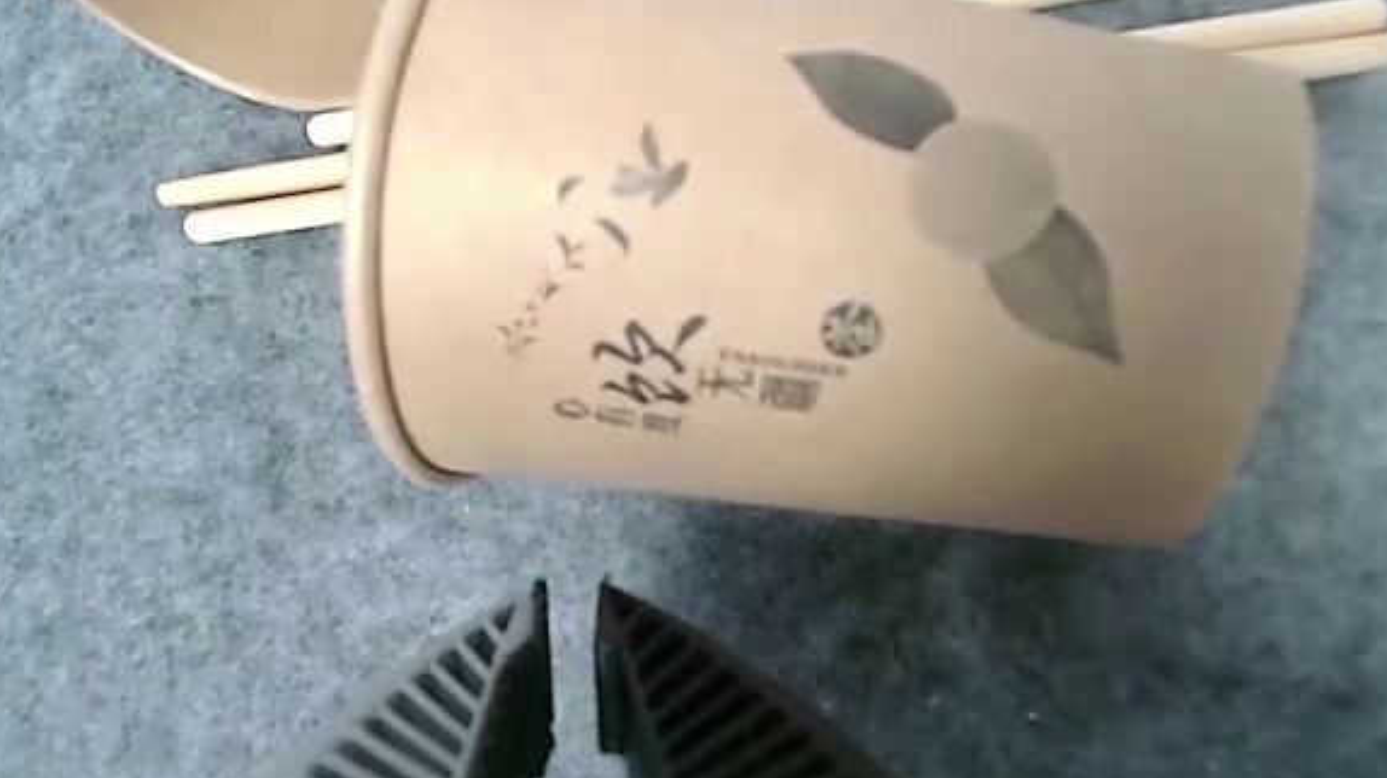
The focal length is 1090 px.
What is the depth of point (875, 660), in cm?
14.1
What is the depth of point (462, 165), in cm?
9.4
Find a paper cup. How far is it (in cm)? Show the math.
Position in the image: (837, 274)
Endpoints: (348, 158), (1291, 322)
Size in pixels = sqrt((1291 - 348)^2 + (322 - 158)^2) = 957 px
Physical size: about 8.1 cm
Distance = focal length * physical size / size in pixels = 1090 * 8.1 / 957 = 9.2 cm
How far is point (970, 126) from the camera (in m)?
0.091
